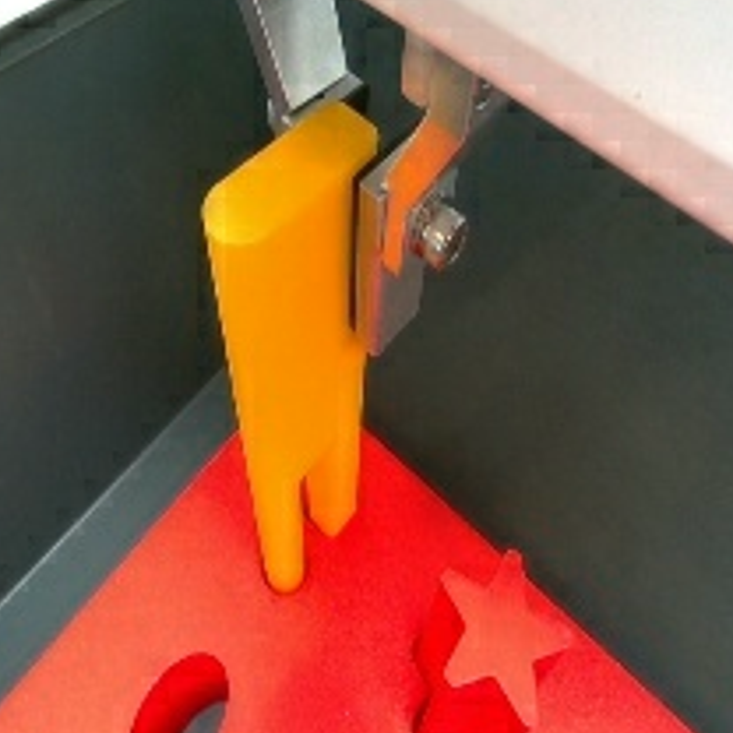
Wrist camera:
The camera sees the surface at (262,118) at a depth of 289 millimetres.
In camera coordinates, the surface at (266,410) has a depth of 142 millimetres.
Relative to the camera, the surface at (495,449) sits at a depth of 240 millimetres.
